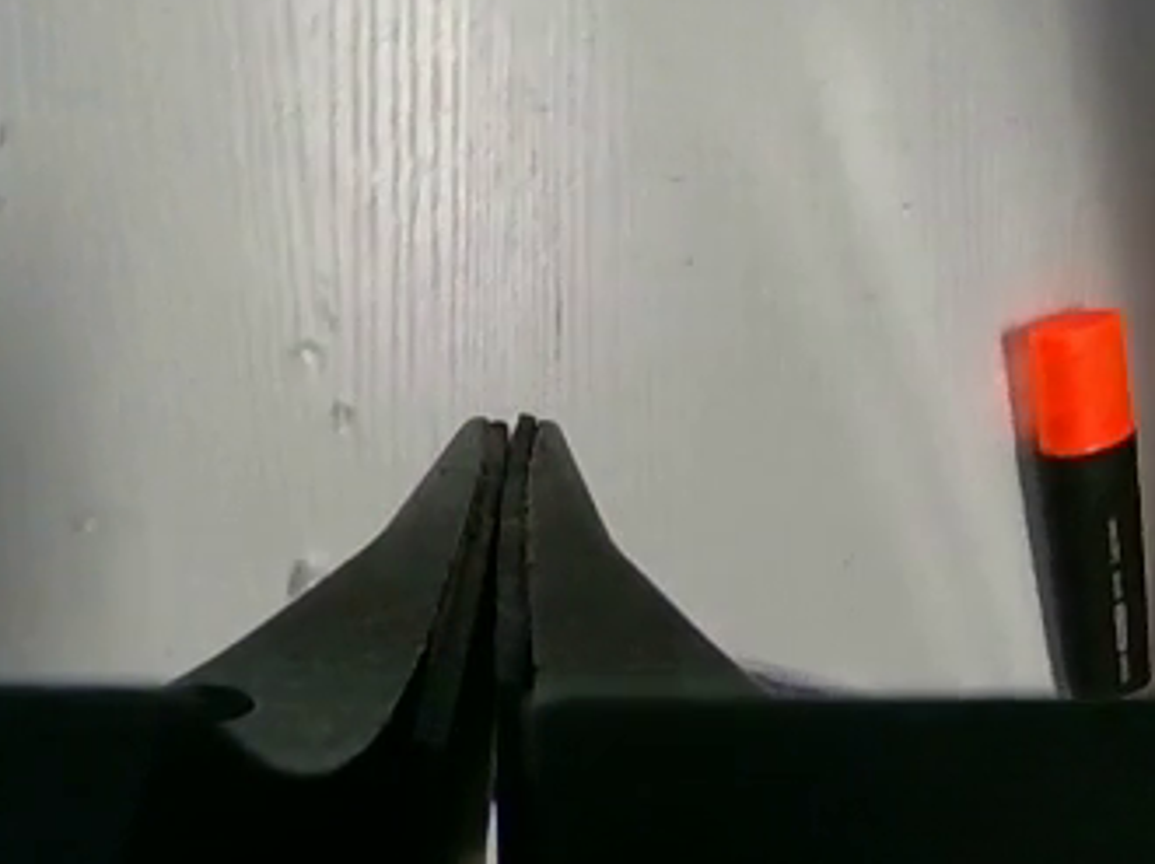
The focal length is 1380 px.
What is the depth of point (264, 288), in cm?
28.4
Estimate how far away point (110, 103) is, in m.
0.269
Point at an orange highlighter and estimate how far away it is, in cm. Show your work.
Position in the image: (1076, 351)
Edges: (1040, 506), (1137, 499)
Apparent span = √((1137 - 1040)² + (506 - 499)²) = 97 px
Actual span ≈ 2.5 cm
Depth = focal length · actual span / apparent span = 1380 · 2.5 / 97 = 35.6 cm
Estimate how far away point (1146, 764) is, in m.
0.033
